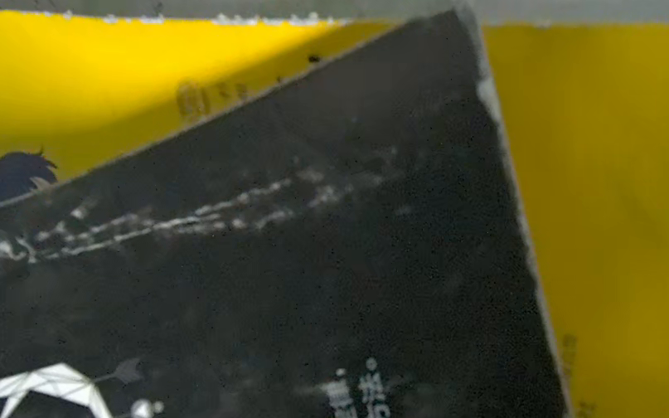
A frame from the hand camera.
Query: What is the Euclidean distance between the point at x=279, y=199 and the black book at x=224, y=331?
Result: 2.1 centimeters
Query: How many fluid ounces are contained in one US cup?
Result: Eight fluid ounces
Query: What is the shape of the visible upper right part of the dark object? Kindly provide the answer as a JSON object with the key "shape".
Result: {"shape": "a corner formed by two straight edges"}
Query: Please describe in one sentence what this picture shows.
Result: The picture shows a close, somewhat blurry view of a worn black item resembling a book cover, with pale scuff marks and some white printing, lying at an angle over a bright yellow printed surface.
